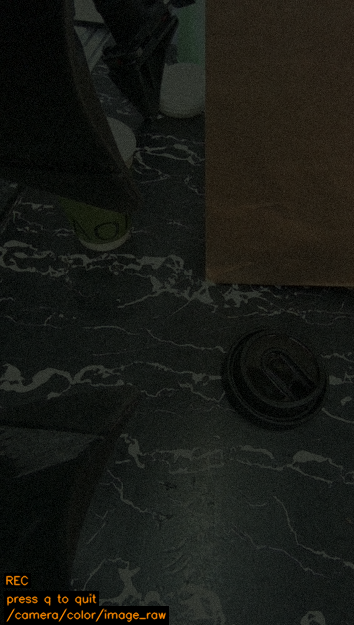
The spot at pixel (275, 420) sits 0.253m from the camera.
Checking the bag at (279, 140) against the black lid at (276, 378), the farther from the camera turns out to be the black lid.
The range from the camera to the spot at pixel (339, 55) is 0.164m.
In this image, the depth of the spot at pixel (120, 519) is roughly 0.232m.
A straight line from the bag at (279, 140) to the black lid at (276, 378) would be 0.174m long.
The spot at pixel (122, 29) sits 0.403m from the camera.
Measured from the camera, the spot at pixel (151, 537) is 0.227m away.
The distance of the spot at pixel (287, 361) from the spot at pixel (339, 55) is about 0.205m.
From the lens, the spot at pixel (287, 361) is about 0.271m away.
